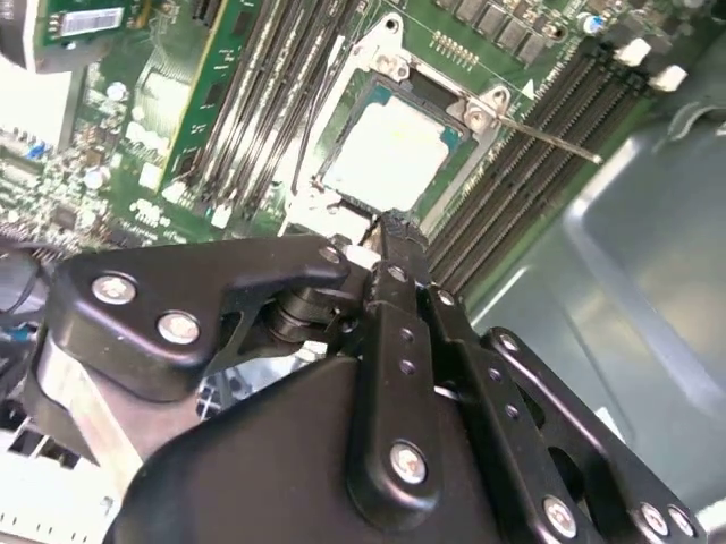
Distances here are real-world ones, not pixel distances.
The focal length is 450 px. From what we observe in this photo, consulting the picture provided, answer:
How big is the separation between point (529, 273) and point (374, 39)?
137 mm

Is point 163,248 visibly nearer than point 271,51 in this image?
Yes

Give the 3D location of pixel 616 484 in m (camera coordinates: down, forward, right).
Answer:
(0.041, 0.085, 0.049)

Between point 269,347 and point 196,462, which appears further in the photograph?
point 269,347

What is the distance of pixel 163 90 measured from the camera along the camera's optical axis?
0.199 metres

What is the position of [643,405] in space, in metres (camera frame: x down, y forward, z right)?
(0.045, 0.148, 0.094)

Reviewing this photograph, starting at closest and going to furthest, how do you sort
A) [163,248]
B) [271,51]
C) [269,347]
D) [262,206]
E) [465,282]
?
[163,248] → [269,347] → [271,51] → [262,206] → [465,282]

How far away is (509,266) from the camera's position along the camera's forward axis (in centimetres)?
24.4

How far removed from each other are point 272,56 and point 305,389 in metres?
0.160

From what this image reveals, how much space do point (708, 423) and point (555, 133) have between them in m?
0.132

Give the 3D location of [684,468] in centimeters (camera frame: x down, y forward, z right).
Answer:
(5.6, 12.6, 9.2)

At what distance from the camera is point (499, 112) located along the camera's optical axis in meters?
0.200

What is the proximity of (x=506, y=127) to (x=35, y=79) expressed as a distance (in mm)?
206

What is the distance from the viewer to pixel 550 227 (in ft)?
0.759

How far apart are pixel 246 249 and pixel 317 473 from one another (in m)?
0.052

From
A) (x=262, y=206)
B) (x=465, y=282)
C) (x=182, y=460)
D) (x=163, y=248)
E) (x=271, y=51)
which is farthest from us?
(x=465, y=282)

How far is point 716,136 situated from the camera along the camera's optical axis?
17.0 centimetres

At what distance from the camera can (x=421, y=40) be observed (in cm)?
18.6

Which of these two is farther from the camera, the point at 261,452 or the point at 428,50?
the point at 428,50

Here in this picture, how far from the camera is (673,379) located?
0.468 feet

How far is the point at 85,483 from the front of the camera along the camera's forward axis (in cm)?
23.2

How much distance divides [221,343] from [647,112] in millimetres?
207

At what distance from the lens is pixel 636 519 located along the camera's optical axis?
77 mm
